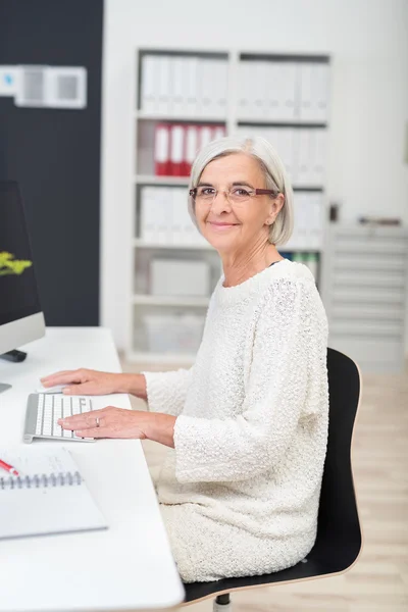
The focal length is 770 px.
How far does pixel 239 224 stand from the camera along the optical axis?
62.4 inches

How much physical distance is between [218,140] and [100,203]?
380 centimetres

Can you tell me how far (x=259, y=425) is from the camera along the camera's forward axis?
4.46ft

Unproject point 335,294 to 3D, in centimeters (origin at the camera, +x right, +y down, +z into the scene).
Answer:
(86, -8, 505)

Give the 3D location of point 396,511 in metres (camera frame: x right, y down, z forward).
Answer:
(0.73, 0.78, 2.92)

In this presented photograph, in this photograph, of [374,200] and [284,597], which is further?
[374,200]

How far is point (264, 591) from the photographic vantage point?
2.35m

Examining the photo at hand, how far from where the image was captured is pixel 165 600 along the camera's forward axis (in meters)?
0.91

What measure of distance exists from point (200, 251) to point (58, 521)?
4.31 m

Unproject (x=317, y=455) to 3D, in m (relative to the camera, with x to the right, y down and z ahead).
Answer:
(0.22, 0.29, 1.50)

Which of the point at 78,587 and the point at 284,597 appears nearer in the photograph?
the point at 78,587

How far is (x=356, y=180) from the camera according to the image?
5.32 metres

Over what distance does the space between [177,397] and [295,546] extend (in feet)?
1.71

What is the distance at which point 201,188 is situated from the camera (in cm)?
162

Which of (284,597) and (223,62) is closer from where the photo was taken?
(284,597)

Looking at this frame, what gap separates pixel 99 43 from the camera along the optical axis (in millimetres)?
5137

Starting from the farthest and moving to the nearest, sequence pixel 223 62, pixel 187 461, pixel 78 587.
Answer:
1. pixel 223 62
2. pixel 187 461
3. pixel 78 587

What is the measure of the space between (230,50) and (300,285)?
373 cm

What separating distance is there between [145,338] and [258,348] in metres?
3.81

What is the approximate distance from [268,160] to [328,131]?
350 cm

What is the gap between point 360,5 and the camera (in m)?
5.12

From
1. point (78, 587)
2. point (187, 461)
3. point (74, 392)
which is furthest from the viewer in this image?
point (74, 392)

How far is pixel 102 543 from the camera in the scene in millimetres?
1048
